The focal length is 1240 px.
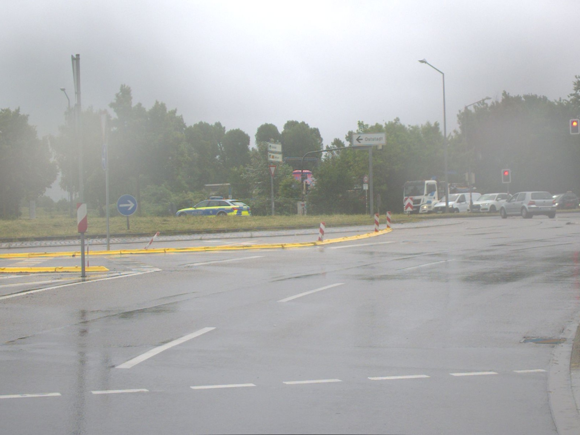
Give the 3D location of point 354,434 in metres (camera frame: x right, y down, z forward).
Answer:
(0.40, 1.34, 7.72)

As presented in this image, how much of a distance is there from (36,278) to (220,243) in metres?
10.9

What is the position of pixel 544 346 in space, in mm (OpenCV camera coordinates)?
(2520, 1268, 12295)

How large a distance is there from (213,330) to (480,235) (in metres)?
21.0

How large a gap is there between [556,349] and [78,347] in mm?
10759

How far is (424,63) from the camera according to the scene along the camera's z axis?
4509cm

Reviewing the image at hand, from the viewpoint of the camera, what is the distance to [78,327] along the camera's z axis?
20830 mm

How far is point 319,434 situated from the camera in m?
7.77

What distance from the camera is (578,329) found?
13387 mm

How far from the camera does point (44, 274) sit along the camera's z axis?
2139cm

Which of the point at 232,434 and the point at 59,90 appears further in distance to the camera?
the point at 59,90

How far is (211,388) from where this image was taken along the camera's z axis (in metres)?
9.52

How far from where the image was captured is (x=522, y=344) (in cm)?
1228

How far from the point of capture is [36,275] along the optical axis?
21.4 meters

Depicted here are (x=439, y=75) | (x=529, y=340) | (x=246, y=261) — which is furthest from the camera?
(x=439, y=75)

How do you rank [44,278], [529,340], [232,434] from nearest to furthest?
[232,434]
[529,340]
[44,278]

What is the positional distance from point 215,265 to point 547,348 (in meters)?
11.8

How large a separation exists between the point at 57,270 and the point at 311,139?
2459cm

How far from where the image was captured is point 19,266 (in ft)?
72.1

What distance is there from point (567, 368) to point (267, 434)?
391 cm

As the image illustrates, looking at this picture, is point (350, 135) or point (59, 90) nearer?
point (59, 90)

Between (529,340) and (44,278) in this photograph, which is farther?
(44,278)

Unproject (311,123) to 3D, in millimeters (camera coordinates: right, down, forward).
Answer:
(794, -3430, 45566)
